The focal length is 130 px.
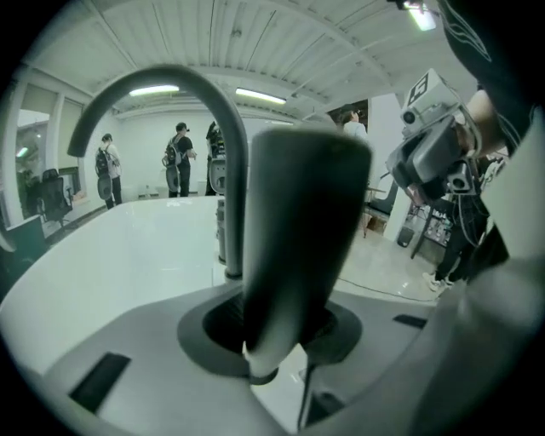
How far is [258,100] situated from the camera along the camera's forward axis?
285.2 cm

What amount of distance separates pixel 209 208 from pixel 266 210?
742mm

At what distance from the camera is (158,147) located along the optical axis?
2586mm

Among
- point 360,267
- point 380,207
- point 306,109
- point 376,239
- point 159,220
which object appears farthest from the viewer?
point 306,109

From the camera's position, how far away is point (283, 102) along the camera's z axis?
7.701 ft

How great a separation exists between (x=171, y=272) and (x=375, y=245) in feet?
7.492

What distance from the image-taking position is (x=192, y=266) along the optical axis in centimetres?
75.5

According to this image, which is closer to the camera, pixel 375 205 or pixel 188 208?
pixel 188 208

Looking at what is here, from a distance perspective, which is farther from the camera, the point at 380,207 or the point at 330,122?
the point at 330,122

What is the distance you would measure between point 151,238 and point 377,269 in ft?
6.350

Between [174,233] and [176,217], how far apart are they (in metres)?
0.114

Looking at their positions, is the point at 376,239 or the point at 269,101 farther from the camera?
the point at 269,101

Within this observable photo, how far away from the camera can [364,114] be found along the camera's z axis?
189.6cm

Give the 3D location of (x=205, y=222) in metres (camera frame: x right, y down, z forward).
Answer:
(-0.381, 0.032, 0.707)

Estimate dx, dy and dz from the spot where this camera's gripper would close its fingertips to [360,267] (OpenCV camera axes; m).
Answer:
(0.857, 0.433, 0.929)

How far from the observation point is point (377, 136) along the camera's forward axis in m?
1.775

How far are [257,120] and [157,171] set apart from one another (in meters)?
3.109

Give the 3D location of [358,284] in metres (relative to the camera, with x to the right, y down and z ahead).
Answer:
(0.704, 0.539, 0.834)

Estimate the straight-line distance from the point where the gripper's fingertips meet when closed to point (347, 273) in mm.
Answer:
1153

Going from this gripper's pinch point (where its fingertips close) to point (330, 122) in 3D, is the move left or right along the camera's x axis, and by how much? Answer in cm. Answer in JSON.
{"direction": "right", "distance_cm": 168.4}

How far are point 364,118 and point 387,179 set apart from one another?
1.398 meters

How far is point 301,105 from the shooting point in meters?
2.688

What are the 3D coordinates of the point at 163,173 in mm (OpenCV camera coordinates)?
(-2633, -1090, 2545)

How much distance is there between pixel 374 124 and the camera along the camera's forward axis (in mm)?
1737

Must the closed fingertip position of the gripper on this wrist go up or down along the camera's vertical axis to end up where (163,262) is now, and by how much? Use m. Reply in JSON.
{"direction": "down", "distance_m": 0.251}

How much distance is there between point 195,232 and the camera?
2.349ft

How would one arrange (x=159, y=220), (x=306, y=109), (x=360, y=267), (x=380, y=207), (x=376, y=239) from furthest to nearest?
(x=306, y=109)
(x=380, y=207)
(x=376, y=239)
(x=360, y=267)
(x=159, y=220)
